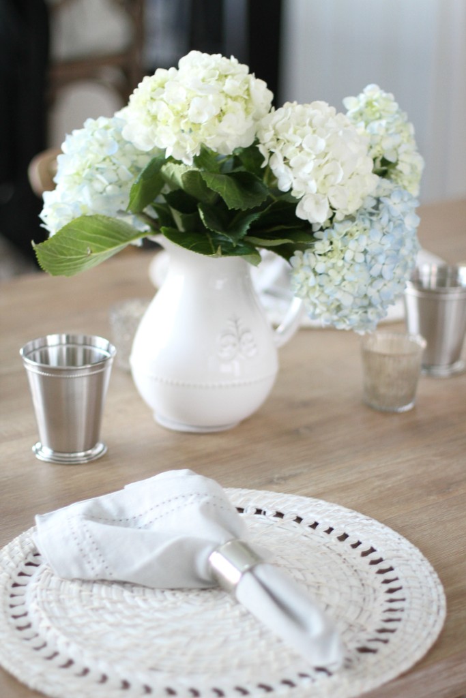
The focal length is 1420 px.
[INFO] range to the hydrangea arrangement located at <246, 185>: 1.3 m.
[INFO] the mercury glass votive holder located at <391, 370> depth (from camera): 1.5 m.
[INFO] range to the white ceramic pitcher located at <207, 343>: 1.4 m.
